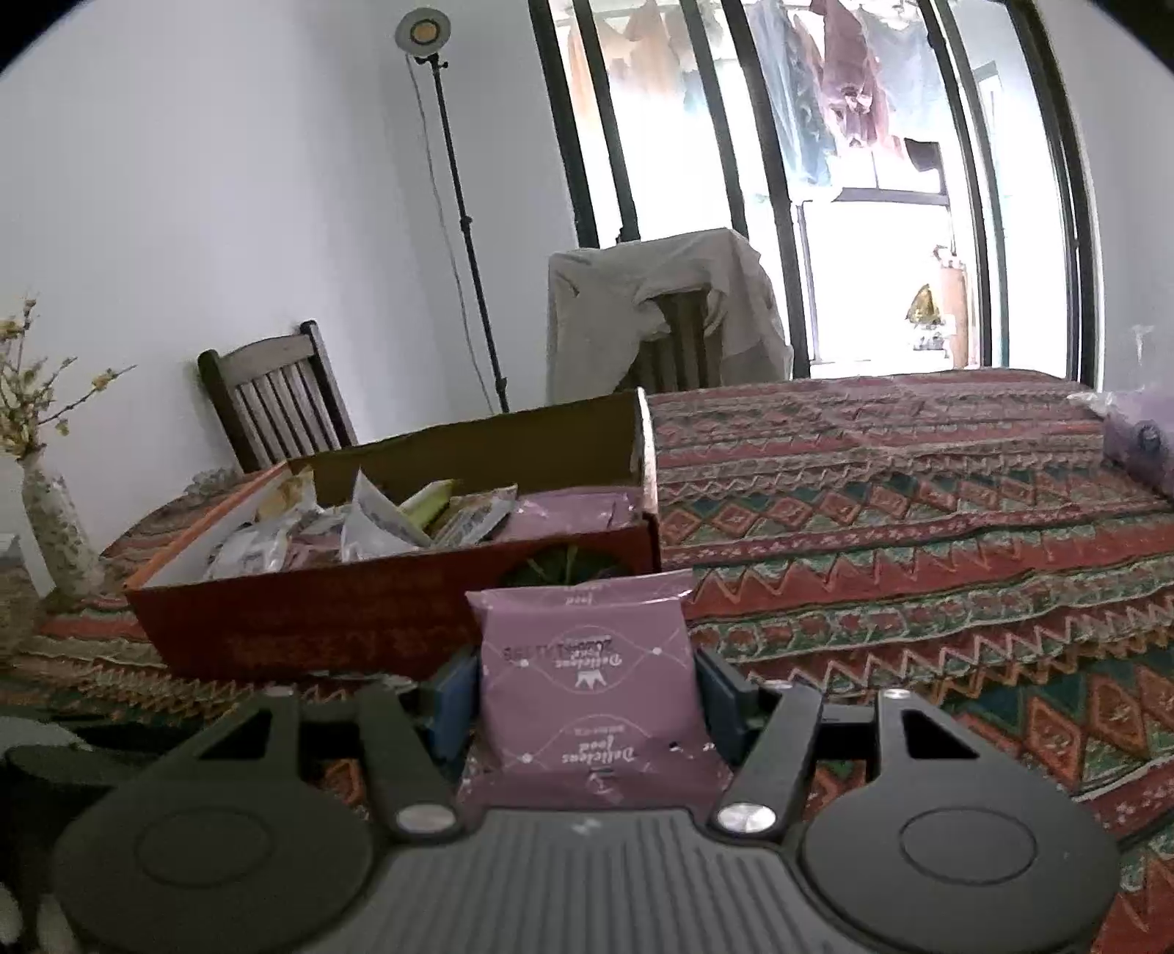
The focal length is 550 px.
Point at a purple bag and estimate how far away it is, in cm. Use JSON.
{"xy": [593, 717], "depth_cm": 11.4}
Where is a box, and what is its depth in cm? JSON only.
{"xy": [397, 614], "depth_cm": 23.1}
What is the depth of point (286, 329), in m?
1.07
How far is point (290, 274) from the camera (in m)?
1.08
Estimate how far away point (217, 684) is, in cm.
26.9
